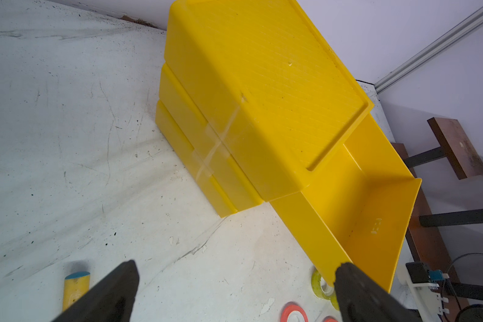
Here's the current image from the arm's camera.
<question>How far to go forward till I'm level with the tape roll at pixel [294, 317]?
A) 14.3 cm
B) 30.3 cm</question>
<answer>A)</answer>
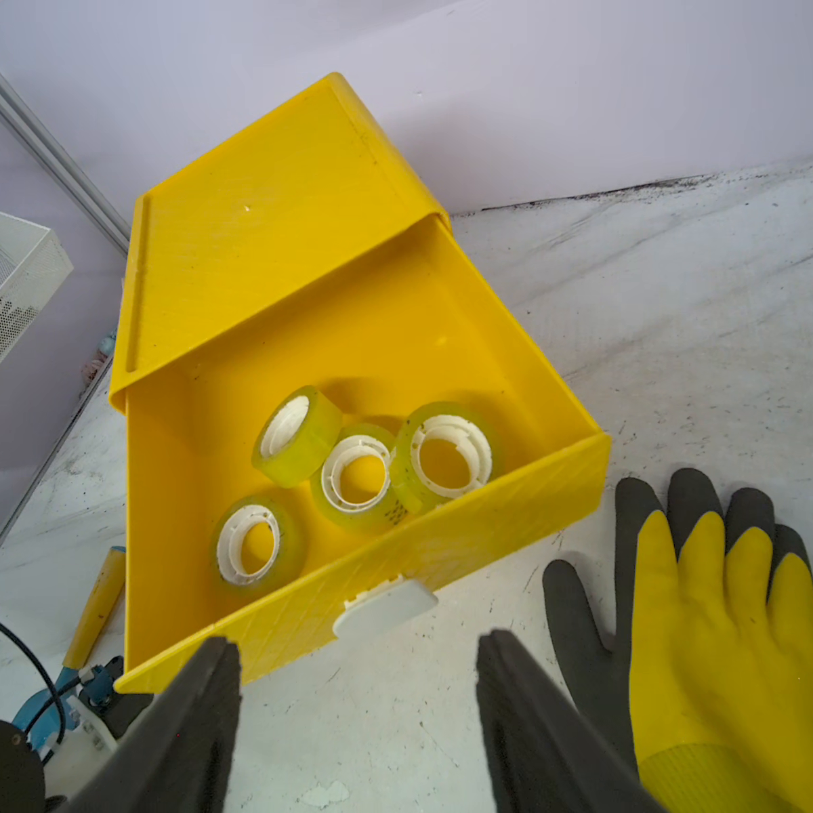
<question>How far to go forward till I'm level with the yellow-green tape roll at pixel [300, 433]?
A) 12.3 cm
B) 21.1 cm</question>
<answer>A)</answer>
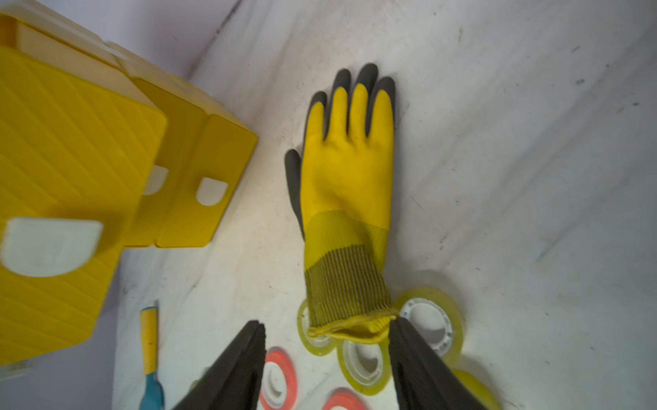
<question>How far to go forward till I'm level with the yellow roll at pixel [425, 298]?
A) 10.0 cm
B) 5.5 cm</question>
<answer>B)</answer>
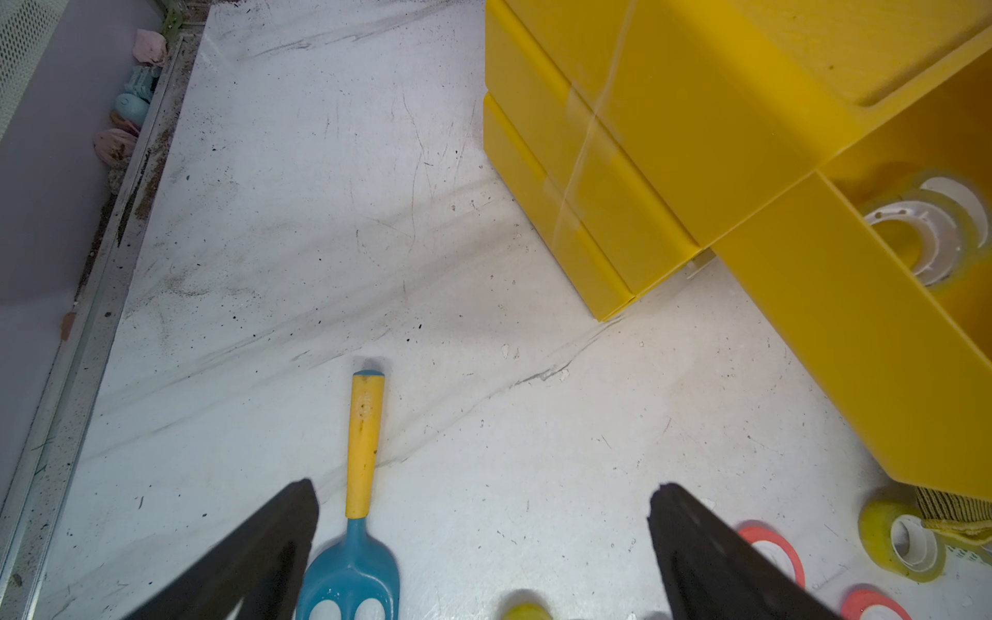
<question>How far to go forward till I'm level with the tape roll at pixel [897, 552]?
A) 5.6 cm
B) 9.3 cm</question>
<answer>B)</answer>
